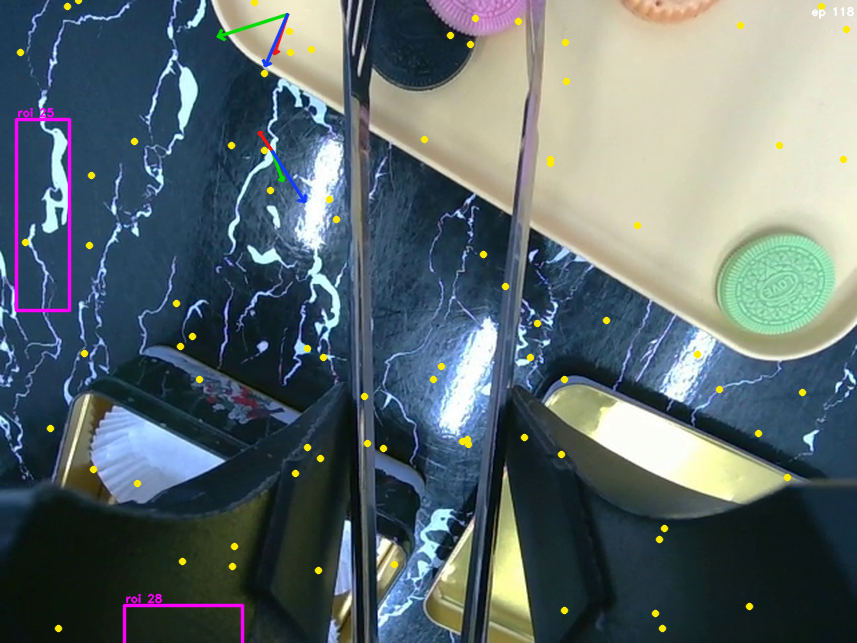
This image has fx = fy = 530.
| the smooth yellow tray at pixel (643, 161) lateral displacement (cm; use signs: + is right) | 9.0 |
